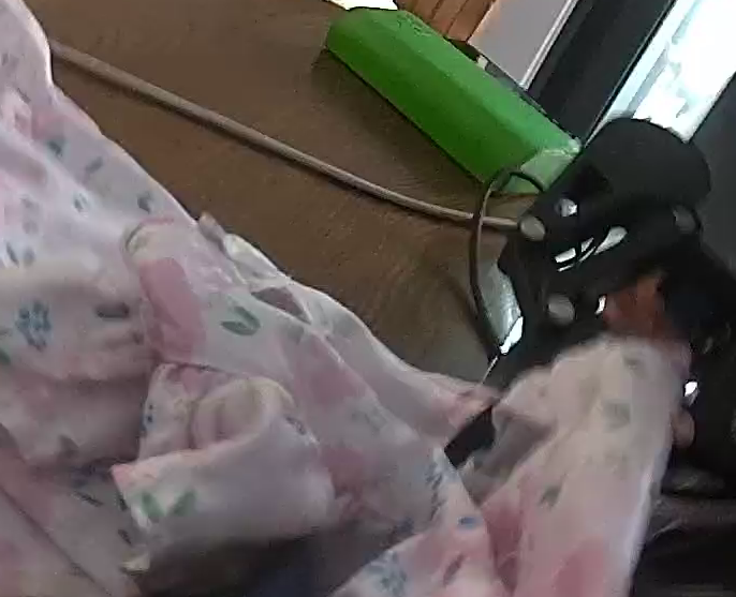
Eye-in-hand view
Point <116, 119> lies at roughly 0.29 meters from the camera.
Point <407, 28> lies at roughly 0.45 meters from the camera.
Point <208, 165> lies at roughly 0.29 meters from the camera.
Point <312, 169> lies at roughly 0.33 meters from the camera.
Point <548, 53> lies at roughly 1.13 meters from the camera.
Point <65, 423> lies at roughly 0.15 meters from the camera.
